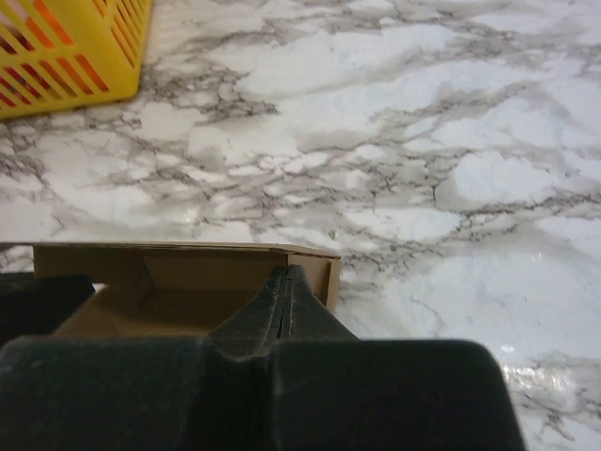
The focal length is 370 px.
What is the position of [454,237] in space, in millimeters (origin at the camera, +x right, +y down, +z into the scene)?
(98, 6, 239)

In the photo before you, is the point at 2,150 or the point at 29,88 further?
the point at 2,150

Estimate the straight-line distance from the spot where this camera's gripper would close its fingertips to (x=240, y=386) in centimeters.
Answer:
10.2

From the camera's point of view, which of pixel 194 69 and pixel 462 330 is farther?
pixel 194 69

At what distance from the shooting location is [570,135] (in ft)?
0.85

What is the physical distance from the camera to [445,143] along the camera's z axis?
0.27 m

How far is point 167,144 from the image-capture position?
0.30 metres

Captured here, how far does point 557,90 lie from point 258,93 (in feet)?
0.77

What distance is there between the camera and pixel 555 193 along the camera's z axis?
0.797ft

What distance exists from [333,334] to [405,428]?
0.05 meters

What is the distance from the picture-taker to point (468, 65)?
29.9cm

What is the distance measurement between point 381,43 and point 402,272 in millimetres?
210

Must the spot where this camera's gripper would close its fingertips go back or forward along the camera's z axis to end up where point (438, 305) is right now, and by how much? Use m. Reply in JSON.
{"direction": "forward", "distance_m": 0.073}

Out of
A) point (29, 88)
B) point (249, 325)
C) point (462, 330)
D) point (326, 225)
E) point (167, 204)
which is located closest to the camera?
point (249, 325)

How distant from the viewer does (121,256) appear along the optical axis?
212mm

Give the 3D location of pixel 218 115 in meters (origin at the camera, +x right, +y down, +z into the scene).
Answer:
(-0.071, -0.095, 0.310)

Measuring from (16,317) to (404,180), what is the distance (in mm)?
235

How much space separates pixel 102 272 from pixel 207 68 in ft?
0.72

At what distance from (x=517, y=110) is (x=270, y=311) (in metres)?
0.27

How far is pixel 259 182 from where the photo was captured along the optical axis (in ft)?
0.91

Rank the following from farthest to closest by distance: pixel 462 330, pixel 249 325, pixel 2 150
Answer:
1. pixel 2 150
2. pixel 462 330
3. pixel 249 325

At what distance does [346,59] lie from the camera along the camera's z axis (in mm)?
319

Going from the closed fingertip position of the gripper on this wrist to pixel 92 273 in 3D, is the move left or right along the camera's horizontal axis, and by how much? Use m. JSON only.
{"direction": "left", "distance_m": 0.108}

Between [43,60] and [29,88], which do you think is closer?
[43,60]

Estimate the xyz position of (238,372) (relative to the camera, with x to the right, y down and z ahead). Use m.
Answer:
(-0.008, 0.017, 0.044)

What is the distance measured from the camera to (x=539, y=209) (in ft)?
0.79

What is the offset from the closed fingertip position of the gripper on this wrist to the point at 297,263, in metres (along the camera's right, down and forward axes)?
(0.003, -0.003, 0.022)
